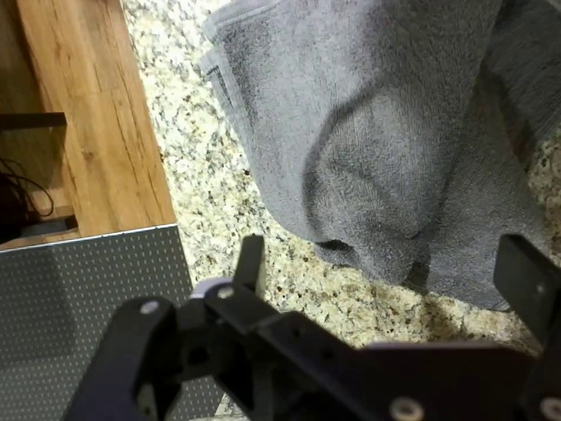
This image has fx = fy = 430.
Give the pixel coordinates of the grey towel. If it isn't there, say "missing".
(394,147)
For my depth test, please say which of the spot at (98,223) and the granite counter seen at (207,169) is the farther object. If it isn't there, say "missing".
spot at (98,223)
